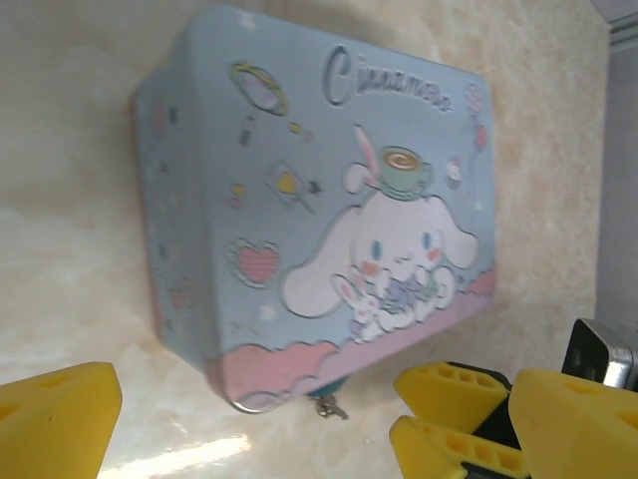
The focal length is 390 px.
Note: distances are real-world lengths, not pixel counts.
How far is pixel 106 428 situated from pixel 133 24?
16.4 centimetres

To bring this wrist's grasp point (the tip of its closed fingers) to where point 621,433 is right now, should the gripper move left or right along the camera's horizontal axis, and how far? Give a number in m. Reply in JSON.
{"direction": "right", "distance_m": 0.050}

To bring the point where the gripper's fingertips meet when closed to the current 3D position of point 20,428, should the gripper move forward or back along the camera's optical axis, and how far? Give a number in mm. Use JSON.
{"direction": "back", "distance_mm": 30}

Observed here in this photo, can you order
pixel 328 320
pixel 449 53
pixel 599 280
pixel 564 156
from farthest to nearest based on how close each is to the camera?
pixel 599 280
pixel 564 156
pixel 449 53
pixel 328 320

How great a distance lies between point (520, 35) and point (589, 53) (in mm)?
222

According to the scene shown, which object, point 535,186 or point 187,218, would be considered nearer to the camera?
point 187,218

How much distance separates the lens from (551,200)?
0.468m

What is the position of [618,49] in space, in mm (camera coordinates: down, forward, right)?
(-323, 650, 512)

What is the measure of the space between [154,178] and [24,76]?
0.195 ft

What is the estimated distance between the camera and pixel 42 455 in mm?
69

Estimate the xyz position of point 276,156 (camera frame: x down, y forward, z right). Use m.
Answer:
(-0.029, 0.130, -0.012)

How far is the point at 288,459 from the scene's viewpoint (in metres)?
0.230

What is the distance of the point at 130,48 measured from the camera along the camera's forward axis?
0.560ft

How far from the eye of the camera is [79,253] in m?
0.160

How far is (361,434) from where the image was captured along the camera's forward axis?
26.8 centimetres

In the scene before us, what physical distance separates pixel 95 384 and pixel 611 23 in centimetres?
86.0

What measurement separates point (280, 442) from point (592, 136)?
1.975 feet

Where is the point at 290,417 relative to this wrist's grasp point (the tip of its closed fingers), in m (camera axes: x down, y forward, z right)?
(0.069, 0.136, -0.014)

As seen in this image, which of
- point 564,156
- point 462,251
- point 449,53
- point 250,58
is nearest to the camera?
point 250,58

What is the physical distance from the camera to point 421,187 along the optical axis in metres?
0.180

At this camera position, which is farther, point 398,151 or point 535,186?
point 535,186

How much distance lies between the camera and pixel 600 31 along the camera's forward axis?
57.1 cm

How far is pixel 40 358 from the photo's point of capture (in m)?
0.152

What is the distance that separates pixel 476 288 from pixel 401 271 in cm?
6.6

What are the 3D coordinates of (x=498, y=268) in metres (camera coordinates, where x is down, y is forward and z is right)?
(0.026, 0.387, 0.185)

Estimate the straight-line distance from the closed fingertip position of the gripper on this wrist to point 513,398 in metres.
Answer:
0.048

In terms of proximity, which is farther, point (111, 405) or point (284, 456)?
point (284, 456)
